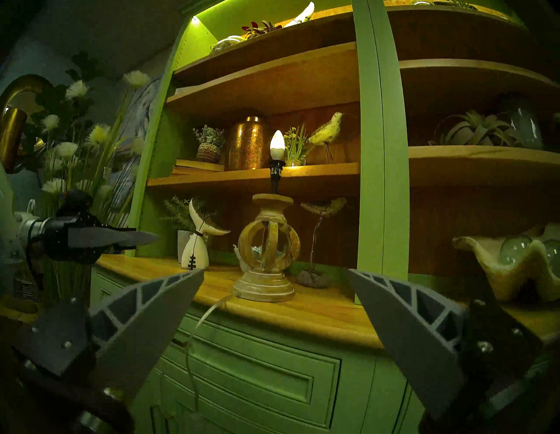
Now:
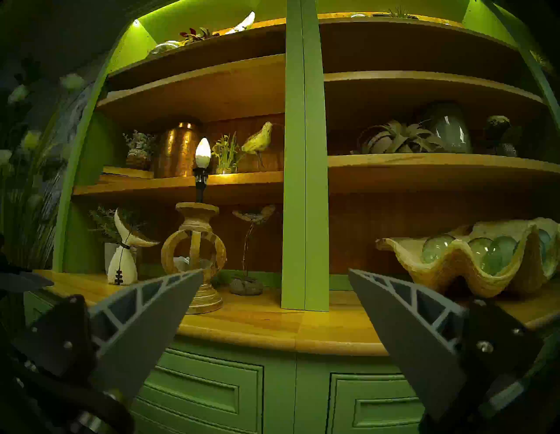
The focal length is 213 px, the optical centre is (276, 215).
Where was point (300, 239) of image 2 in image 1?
[377, 234]
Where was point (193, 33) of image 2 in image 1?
[256, 27]
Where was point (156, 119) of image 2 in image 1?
[223, 114]
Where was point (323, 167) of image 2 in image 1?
[403, 159]
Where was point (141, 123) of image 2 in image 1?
[208, 117]
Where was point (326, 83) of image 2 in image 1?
[401, 70]
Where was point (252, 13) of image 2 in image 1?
[311, 3]
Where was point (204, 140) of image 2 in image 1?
[278, 133]
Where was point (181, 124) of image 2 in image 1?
[249, 118]
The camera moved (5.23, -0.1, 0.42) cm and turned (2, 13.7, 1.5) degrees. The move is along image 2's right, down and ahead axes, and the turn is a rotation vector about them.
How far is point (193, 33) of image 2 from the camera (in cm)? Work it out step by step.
In image 1: (256, 27)
Lens distortion: too large to triangulate
Depth: about 76.8 cm
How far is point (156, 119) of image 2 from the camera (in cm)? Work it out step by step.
In image 1: (223, 114)
Lens distortion: too large to triangulate
Depth: about 87.9 cm
